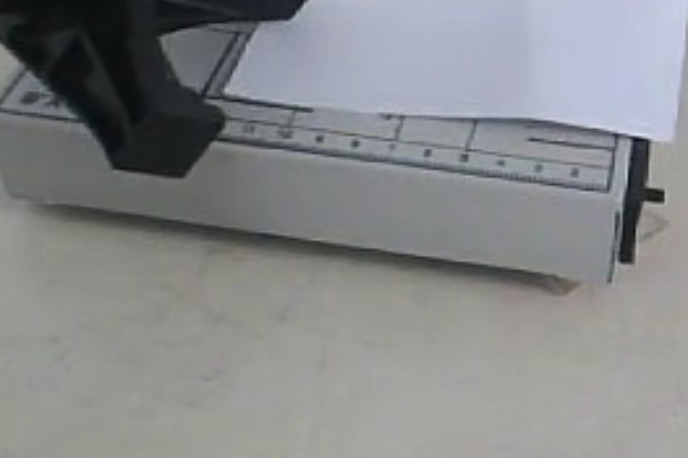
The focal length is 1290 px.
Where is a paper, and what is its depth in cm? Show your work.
Pixel: (446, 17)
Edge pixels: (311, 4), (685, 42)
Size in pixels = sqrt((685 - 311)^2 + (42 - 4)^2) = 376 px
Real size: about 11.6 cm
Distance = focal length * real size / size in pixels = 1290 * 11.6 / 376 = 39.8 cm
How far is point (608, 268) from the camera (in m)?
0.356
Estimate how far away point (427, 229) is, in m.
0.357
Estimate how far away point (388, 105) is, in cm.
36.4
